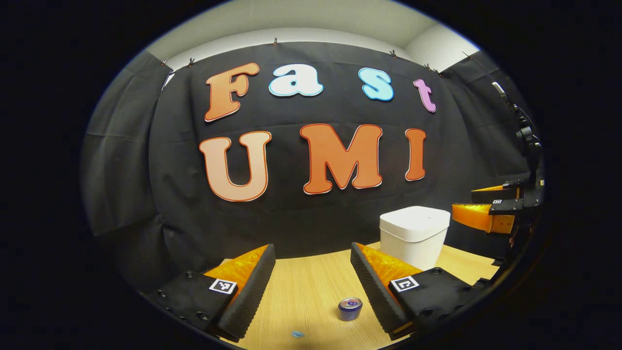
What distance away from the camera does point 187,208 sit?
53.5cm

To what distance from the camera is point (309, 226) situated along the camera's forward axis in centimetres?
65.6

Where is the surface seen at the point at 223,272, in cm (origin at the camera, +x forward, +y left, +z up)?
(8.0, 6.4, -7.8)

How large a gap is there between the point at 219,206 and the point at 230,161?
0.768ft

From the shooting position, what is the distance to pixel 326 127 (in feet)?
2.082

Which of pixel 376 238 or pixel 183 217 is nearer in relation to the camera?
pixel 183 217

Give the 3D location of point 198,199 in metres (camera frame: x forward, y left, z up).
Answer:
(0.581, 0.518, -0.109)

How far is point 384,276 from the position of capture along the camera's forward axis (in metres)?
0.077

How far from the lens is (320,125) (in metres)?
0.632

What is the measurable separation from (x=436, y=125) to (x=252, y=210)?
1243mm

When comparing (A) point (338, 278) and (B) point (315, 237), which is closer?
(A) point (338, 278)

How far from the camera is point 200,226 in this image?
0.562 m

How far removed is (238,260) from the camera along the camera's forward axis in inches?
4.11

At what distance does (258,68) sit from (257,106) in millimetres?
281

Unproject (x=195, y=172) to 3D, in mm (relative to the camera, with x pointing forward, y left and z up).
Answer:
(583, 543, 32)

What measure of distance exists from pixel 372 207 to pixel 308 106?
0.608m

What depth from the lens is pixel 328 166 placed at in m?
0.644

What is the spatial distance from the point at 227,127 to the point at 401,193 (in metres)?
0.923

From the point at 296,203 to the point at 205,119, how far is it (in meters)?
0.633

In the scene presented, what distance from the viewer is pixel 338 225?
675mm

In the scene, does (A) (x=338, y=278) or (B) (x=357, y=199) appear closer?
(A) (x=338, y=278)
